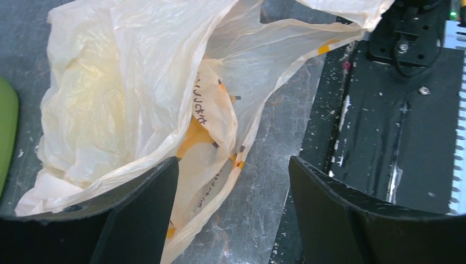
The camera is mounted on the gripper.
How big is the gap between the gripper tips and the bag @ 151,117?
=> 7.8cm
